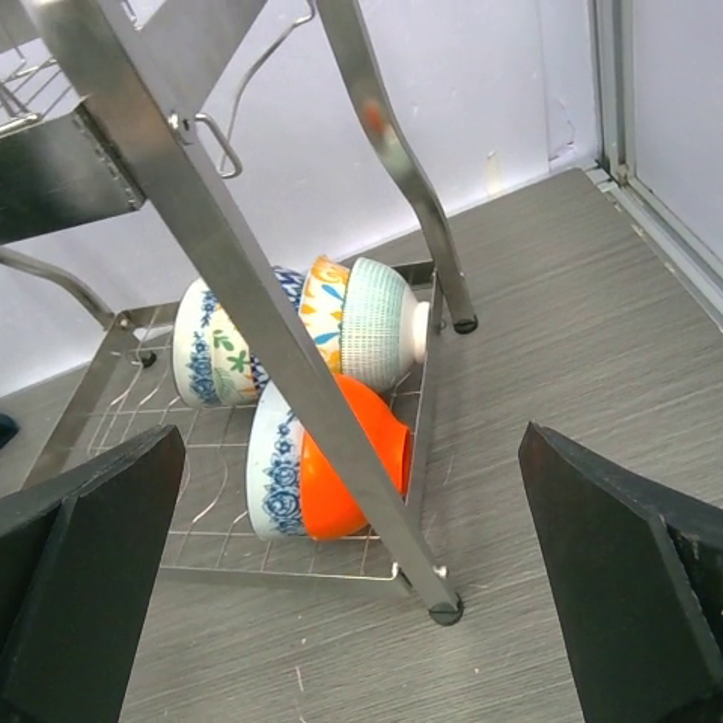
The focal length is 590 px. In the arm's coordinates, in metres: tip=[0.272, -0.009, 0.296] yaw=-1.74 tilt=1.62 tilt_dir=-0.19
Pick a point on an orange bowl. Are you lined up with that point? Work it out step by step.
Orange bowl: at (333, 515)
Going straight down, the gripper lands at: (526, 711)
Gap right in the image: about -0.085 m
Gap up in the image: about 0.095 m
Image right, in the arm's axes = (cos(yaw), sin(yaw)) = (cos(-1.74), sin(-1.74)) = (-0.168, -0.986)
Image up, in the arm's axes = (-sin(yaw), cos(yaw)) = (0.986, -0.168)
Move = gap right * image right + gap up * image up = -0.085 * (-0.168, -0.986) + 0.095 * (0.986, -0.168) = (0.108, 0.068) m
Goal = tip + move = (0.272, -0.009) + (0.108, 0.068) = (0.380, 0.059) m
Length of the move = sqrt(0.108^2 + 0.068^2) = 0.128 m
Lined up (within 0.02 m)? 0.128 >= 0.02, so no
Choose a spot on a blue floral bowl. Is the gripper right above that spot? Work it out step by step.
Blue floral bowl: at (273, 452)
Going straight down, the gripper lands at: (526, 711)
Gap right in the image: about -0.109 m
Gap up in the image: about 0.120 m
Image right, in the arm's axes = (cos(yaw), sin(yaw)) = (cos(-1.74), sin(-1.74)) = (-0.168, -0.986)
Image up, in the arm's axes = (-sin(yaw), cos(yaw)) = (0.986, -0.168)
Move = gap right * image right + gap up * image up = -0.109 * (-0.168, -0.986) + 0.120 * (0.986, -0.168) = (0.137, 0.087) m
Goal = tip + move = (0.272, -0.009) + (0.137, 0.087) = (0.409, 0.078) m
Length of the move = sqrt(0.137^2 + 0.087^2) = 0.162 m
Lined up (within 0.02 m)? 0.162 >= 0.02, so no
